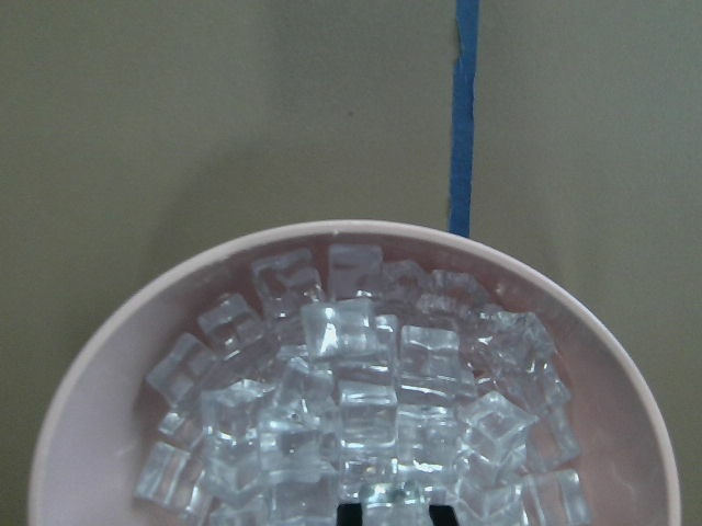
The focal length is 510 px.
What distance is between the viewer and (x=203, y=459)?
20.3 cm

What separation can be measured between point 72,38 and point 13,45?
2.7 centimetres

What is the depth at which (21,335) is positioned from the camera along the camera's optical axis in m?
0.248

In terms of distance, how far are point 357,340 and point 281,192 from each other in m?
0.091

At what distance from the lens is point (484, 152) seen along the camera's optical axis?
9.21 inches

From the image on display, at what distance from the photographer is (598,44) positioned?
0.227 m

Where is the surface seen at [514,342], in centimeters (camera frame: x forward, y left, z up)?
(18.6, -6.0, -3.0)

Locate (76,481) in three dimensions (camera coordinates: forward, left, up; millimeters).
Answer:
(170, 93, -74)

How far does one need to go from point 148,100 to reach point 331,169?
8.9 centimetres

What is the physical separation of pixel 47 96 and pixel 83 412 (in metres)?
0.151

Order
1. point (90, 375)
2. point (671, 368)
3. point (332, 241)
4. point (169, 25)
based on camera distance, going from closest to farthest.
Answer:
point (90, 375) < point (332, 241) < point (169, 25) < point (671, 368)

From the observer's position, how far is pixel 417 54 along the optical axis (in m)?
0.227

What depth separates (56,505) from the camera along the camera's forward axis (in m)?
0.161

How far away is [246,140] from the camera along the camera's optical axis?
0.234 metres

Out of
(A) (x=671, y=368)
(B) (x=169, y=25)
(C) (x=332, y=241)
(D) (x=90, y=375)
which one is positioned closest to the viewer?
(D) (x=90, y=375)

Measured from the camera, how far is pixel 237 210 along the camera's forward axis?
9.39 inches

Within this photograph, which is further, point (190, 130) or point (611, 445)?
point (190, 130)

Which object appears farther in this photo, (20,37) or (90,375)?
(20,37)

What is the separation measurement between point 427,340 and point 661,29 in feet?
0.579

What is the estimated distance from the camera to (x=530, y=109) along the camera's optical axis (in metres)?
0.231

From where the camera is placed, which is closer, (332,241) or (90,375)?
(90,375)

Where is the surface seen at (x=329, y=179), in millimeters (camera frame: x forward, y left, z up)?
(236, 11, 38)

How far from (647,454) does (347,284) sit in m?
0.111
